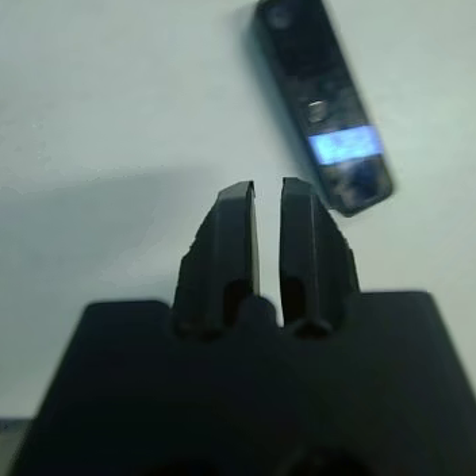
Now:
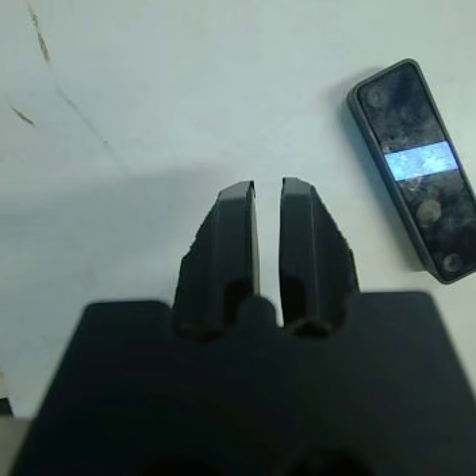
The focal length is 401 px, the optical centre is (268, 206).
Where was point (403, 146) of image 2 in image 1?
[308, 74]
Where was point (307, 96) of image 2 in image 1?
[210, 18]
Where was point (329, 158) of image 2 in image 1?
[235, 86]
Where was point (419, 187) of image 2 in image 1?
[323, 117]
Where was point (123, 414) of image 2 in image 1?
on the gripper
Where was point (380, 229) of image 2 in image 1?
[288, 160]
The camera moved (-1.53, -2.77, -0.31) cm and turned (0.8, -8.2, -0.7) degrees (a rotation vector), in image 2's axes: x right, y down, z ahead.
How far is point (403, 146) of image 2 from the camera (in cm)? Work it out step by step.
Same point in image 1: (308, 74)
Lens distortion: small
Without the rotation = (308, 74) rotated by (-0.8, 8.2, 0.7) degrees = (369, 78)
Shift in y = 78 − 146 = -68 px
Pixels from centre = 78 − 206 = -128 px
Depth = (focal length × move down − pixels from centre × move ahead) ÷ shift = (401 × (-2.77) − (-128) × (-0.31)) ÷ (-68) = (-1110.77 − 39.68) ÷ (-68) = -1150.45 ÷ (-68) = 16.9 cm
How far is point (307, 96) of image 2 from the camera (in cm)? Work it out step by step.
Same point in image 1: (210, 18)
Lens distortion: small
Without the rotation = (210, 18) rotated by (-0.8, 8.2, 0.7) degrees = (270, 26)
Shift in y = 26 − 96 = -70 px
Pixels from centre = 26 − 206 = -180 px
Depth = (focal length × move down − pixels from centre × move ahead) ÷ shift = (401 × (-2.77) − (-180) × (-0.31)) ÷ (-70) = (-1110.77 − 55.8) ÷ (-70) = -1166.57 ÷ (-70) = 16.7 cm
